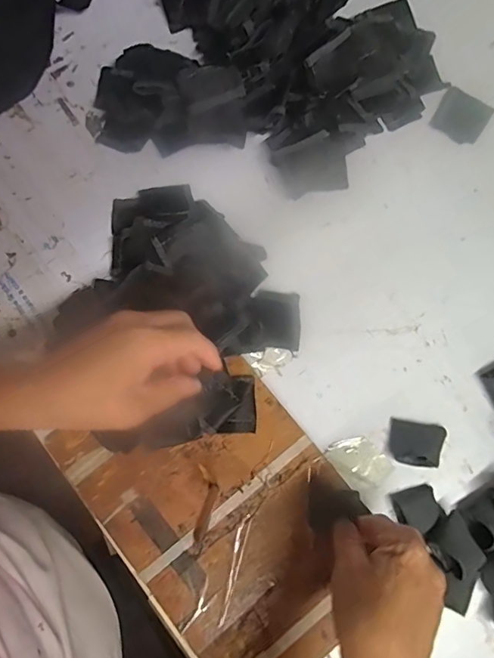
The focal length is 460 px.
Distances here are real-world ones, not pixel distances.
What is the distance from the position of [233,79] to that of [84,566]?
0.445 metres

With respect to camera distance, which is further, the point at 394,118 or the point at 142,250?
the point at 394,118

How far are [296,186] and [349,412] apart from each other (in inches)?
8.71

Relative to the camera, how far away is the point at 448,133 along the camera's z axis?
0.473 meters

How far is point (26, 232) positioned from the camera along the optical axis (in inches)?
17.06

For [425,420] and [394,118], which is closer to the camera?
[425,420]

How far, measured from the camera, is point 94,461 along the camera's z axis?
37.5cm

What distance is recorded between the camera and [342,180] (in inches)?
17.55

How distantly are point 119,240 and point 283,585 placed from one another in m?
0.330

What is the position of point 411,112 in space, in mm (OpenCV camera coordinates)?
(163, -214, 467)

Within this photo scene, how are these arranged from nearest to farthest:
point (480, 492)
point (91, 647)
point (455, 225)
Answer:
point (91, 647), point (480, 492), point (455, 225)

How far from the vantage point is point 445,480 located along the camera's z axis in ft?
1.294

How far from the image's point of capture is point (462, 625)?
0.372 m

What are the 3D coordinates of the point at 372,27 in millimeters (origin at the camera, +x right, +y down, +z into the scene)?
(123, -296, 466)

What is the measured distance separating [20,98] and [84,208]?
0.137 metres

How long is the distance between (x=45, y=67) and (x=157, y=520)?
439mm

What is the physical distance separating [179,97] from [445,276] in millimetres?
295

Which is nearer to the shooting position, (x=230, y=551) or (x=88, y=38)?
(x=230, y=551)

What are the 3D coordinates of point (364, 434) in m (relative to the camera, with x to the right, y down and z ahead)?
(0.103, 0.094, 0.402)

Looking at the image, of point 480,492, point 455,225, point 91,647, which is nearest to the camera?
point 91,647

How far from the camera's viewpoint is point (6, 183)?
444mm

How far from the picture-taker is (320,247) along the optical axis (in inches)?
17.38

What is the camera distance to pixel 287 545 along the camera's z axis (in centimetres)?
36.5
